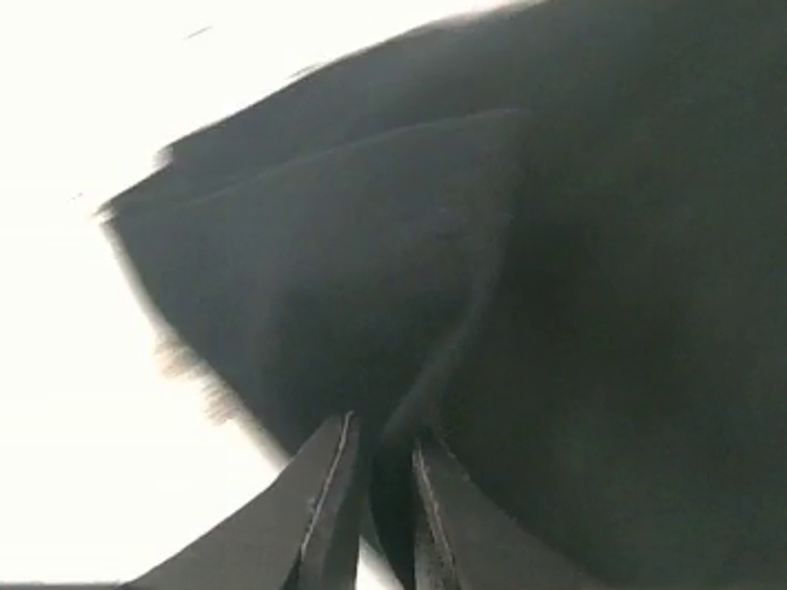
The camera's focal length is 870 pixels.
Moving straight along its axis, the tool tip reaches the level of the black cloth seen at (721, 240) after 42 mm.
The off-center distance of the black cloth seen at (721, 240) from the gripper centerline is 67 mm to the right.
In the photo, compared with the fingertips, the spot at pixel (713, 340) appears higher.
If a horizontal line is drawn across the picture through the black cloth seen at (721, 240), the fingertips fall below it.
